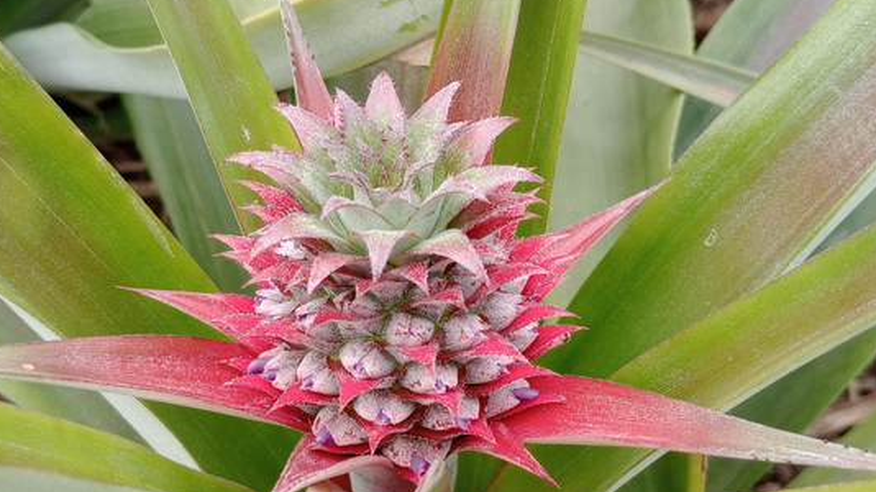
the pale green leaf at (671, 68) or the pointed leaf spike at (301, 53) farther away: the pale green leaf
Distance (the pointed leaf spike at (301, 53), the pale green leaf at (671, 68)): 13.9 centimetres
